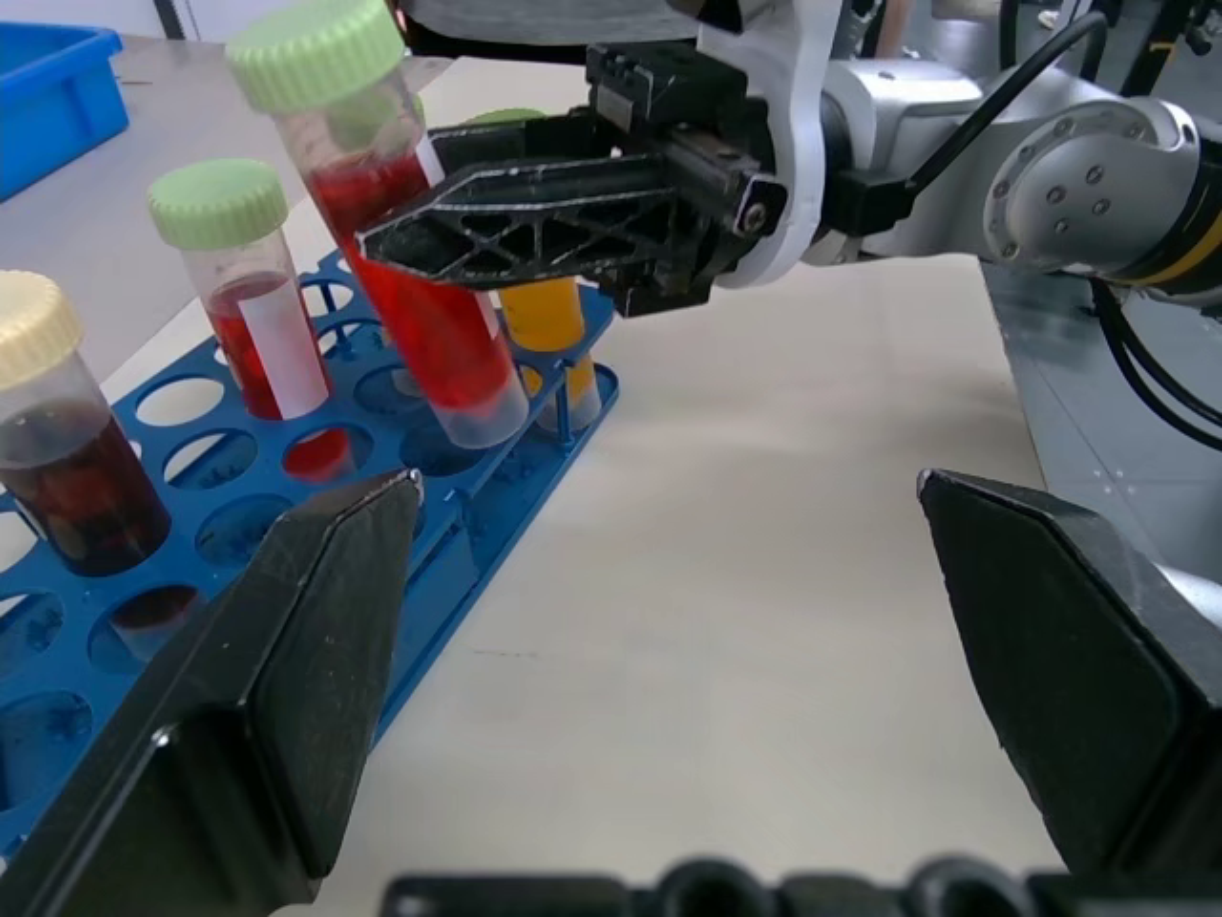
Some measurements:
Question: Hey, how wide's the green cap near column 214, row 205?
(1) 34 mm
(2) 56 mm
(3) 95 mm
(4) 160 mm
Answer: (1)

